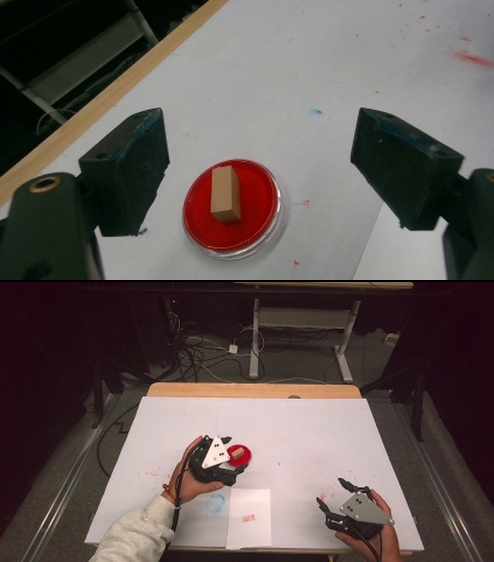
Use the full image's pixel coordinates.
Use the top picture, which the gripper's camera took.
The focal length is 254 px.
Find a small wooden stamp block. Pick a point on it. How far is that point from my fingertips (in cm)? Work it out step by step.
Where the fingertips would meet: at (258, 129), depth ≈ 10.8 cm
Small wooden stamp block: at (225, 194), depth ≈ 17.3 cm
Ahead = object depth - fingertip depth = 17.3 - 10.8 = 6.5 cm
Right of the fingertips ≈ -2.0 cm
Down from the fingertips ≈ 4.2 cm
Straight-line distance = √(ahead² + right² + down²) = √(6.5² + (-2.0)² + 4.2²) = 8.0 cm
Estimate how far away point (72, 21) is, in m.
1.31
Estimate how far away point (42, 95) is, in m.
1.30
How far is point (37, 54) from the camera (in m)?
1.24
